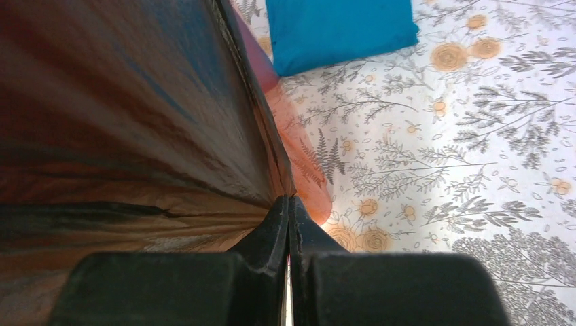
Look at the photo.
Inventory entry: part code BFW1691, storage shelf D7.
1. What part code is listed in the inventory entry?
The part code listed is BFW1691.
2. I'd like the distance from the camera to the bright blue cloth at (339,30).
About 39.4 cm from the camera.
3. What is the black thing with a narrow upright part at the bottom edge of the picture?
The gripper
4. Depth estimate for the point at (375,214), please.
Depth: 34.1 cm.
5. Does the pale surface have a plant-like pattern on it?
Yes, it does.
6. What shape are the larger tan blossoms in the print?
Roughly round
